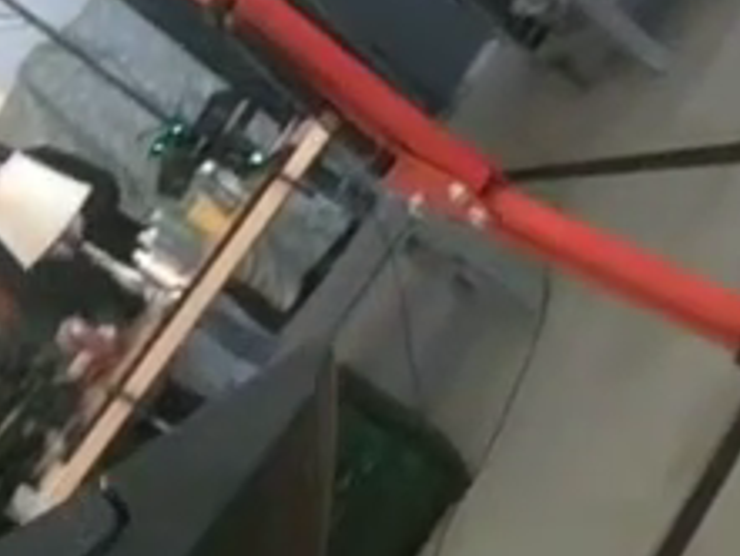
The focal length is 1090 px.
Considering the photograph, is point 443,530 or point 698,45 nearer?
point 443,530

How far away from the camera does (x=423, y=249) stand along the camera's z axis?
3.34 m

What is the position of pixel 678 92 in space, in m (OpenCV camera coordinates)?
(0.929, -0.559, 3.174)

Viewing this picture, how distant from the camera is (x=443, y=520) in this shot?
2847 mm

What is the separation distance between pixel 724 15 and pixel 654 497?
68.86 inches

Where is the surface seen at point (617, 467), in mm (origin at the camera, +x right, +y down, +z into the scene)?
(534, 404, 2321)

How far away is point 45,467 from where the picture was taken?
3.04 meters

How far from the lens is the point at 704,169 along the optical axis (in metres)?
2.76

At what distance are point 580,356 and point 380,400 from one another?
1.778 ft

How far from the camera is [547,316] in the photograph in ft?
10.14

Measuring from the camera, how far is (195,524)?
0.07m

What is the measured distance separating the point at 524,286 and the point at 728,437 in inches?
49.21

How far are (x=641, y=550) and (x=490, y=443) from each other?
85.6cm

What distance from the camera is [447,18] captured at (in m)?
3.61

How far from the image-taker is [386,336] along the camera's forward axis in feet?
11.33

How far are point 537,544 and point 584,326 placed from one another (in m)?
0.66

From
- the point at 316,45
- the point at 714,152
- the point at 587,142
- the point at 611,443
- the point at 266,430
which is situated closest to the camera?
the point at 266,430

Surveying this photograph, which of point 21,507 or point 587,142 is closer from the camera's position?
point 21,507

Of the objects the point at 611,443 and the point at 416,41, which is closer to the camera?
the point at 611,443

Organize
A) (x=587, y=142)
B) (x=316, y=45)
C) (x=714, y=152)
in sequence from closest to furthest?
(x=316, y=45) < (x=714, y=152) < (x=587, y=142)

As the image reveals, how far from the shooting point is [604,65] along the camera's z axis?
147.14 inches

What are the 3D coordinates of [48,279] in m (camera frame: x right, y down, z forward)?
(-0.815, 0.000, 2.852)

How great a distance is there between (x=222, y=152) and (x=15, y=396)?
2.926 feet
